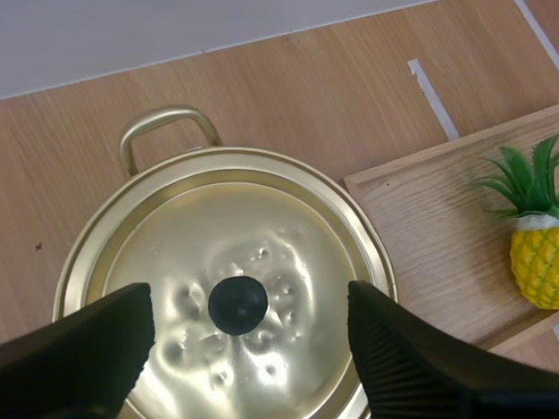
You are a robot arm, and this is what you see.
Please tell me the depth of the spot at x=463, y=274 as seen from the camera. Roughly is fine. about 267 mm
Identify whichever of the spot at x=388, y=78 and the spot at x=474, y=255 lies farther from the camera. the spot at x=388, y=78
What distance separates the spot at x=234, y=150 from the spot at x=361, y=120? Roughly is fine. about 150 mm
